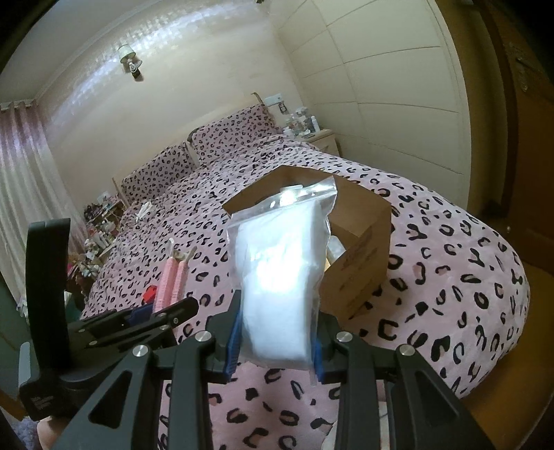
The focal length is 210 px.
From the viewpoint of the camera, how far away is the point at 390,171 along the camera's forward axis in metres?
1.226

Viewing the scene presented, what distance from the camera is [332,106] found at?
4.661 feet

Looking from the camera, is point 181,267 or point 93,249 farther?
point 93,249

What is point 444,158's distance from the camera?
2.349 feet

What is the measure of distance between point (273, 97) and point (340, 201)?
1.885m

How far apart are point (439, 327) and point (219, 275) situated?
0.461 m

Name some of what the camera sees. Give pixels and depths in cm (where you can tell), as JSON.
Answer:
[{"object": "curtain", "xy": [21, 194]}, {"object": "wall", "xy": [166, 55]}, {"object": "zip bag", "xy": [280, 273], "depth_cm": 9.6}]

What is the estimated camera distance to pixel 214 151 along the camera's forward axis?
5.424 feet

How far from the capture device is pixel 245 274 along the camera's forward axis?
0.346 ft

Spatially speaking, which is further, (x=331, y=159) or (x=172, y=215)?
(x=172, y=215)

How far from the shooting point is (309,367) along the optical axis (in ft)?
0.266

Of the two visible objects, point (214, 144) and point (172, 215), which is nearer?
point (172, 215)

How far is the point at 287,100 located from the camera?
1752 mm

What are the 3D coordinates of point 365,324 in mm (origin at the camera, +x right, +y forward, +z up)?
(143, 287, -133)

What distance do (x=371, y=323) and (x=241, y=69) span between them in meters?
2.134

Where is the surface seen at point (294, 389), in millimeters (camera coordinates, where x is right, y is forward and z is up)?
(32, 255, -223)

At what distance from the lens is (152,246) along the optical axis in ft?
2.706

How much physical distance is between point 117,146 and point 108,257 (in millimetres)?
1196
